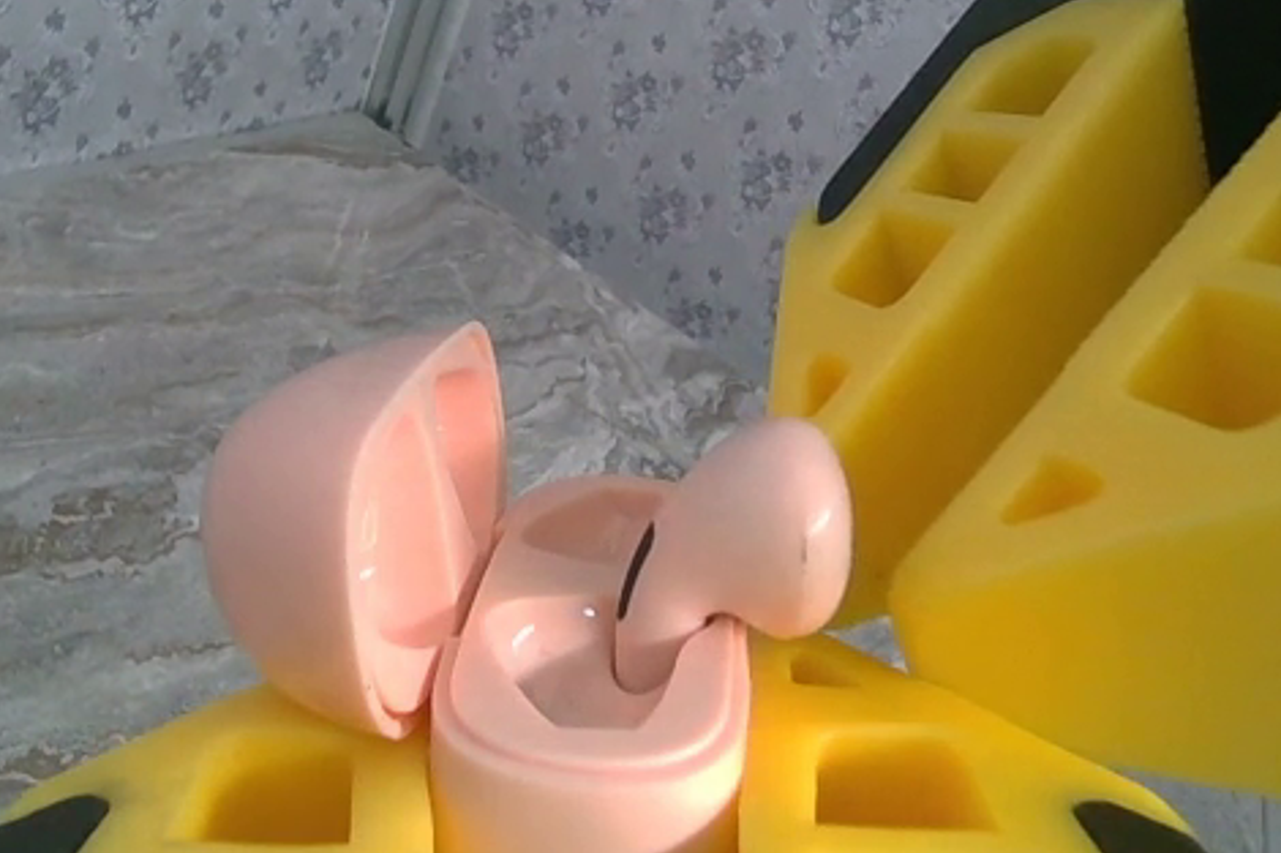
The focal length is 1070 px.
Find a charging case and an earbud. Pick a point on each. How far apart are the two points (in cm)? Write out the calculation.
Charging case: at (584, 778), depth ≈ 6.2 cm
Earbud: at (764, 524), depth ≈ 7.1 cm
Offset across the image ≈ 1.8 cm
Depth offset = 7.1 − 6.2 = 0.9 cm
Straight-line distance = √(offset across the image² + depth offset²) = √(1.8² + 0.9²) = 2.0 cm
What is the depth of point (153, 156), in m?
0.686
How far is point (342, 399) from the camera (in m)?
0.072
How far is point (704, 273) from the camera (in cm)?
79.8
